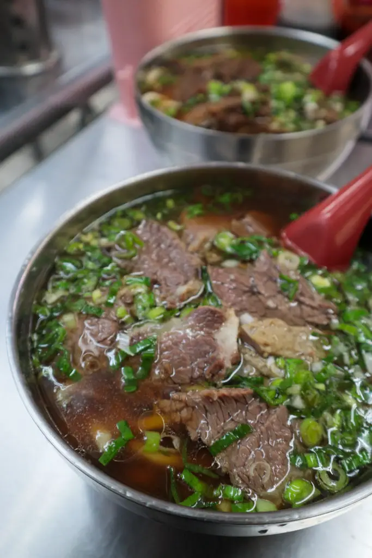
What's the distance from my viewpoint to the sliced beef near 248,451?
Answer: around 9.7 inches
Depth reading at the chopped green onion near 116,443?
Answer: around 9.9 inches
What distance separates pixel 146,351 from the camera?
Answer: around 10.8 inches
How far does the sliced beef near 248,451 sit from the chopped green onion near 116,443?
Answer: around 2.1 inches
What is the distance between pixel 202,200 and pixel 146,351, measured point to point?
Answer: around 4.5 inches
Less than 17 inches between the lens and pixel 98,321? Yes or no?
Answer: yes
